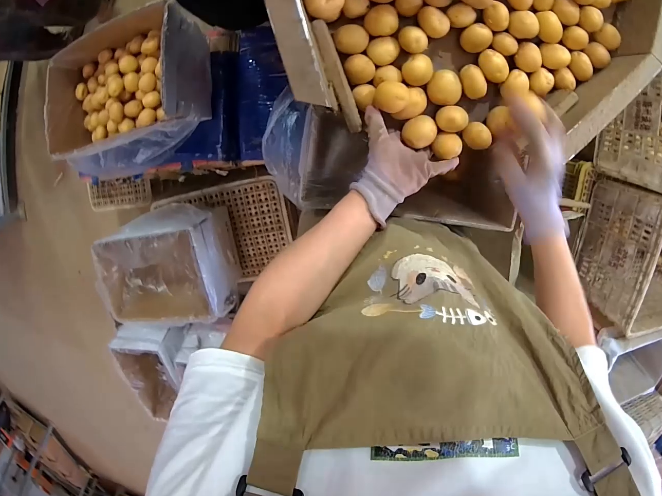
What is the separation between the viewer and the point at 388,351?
0.628ft

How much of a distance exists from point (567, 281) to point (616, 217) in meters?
0.529

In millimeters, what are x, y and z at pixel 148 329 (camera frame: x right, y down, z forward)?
(-656, 280, 961)

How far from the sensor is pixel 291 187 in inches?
22.39

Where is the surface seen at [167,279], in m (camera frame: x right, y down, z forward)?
(-0.559, 0.105, 0.975)

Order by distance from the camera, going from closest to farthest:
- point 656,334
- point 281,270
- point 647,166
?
point 281,270 → point 647,166 → point 656,334

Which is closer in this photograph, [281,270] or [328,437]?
[328,437]

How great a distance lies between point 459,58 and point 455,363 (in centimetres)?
42.6

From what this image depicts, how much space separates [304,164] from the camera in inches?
19.77

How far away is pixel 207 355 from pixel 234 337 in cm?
4.9

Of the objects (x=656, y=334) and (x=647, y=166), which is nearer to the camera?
(x=647, y=166)

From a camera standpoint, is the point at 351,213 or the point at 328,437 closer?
the point at 328,437

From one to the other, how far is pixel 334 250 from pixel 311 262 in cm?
3.1

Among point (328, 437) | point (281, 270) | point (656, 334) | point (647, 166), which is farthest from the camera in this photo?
point (656, 334)

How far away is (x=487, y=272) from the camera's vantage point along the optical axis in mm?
331

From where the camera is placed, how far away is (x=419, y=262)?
276mm

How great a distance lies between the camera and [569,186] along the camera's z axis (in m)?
0.712

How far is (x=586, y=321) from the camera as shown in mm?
287

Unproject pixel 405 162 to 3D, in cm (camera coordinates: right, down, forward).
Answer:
(9.6, -11.3, 39.9)

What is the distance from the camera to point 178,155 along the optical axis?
2.634 feet

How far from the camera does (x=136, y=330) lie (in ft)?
3.139

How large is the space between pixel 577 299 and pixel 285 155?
1.666 feet

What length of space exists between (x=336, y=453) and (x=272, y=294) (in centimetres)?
19.8
